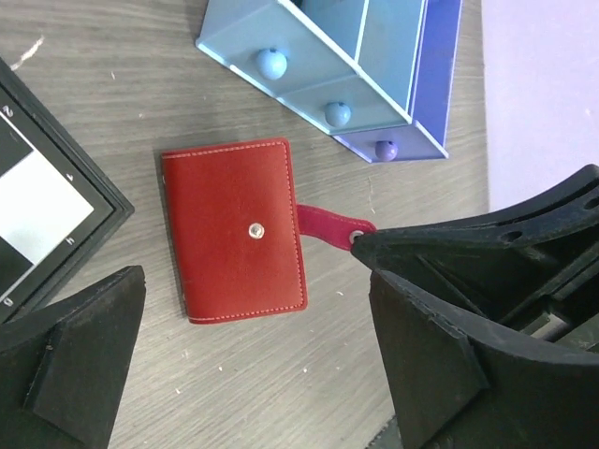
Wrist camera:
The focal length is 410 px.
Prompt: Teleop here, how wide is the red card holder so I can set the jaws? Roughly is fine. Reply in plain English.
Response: About 7 cm.

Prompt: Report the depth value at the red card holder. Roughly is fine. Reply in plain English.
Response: The red card holder sits about 23 cm away.

